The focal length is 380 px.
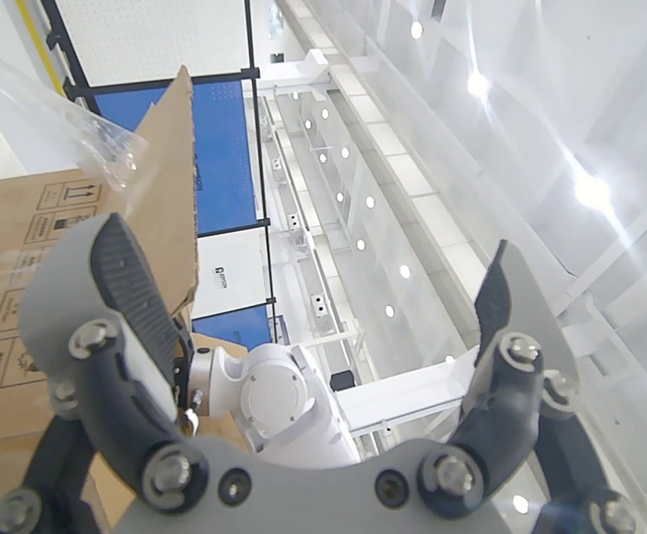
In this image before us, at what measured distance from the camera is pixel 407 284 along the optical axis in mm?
8927

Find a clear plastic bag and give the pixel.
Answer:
(99, 148)

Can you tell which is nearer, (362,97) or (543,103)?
(543,103)

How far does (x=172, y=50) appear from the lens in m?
2.064

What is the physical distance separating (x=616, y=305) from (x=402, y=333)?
421.8cm

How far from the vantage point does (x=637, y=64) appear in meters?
4.930

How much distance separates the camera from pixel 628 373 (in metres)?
6.323

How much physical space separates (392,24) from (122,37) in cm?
878.0

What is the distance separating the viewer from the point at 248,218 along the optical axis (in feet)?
11.170

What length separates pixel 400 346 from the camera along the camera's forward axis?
8.900 m

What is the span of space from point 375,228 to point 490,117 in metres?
3.575

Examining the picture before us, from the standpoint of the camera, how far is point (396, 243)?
8879 millimetres

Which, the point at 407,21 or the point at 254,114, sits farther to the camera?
the point at 407,21

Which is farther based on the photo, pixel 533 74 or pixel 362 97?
pixel 362 97

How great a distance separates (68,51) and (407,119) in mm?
8210

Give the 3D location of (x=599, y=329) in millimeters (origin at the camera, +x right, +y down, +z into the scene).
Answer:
(4971, 1127, 6834)

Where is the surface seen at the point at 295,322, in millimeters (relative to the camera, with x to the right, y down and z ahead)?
(-591, 1184, 8171)

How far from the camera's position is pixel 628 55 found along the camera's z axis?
4952 millimetres
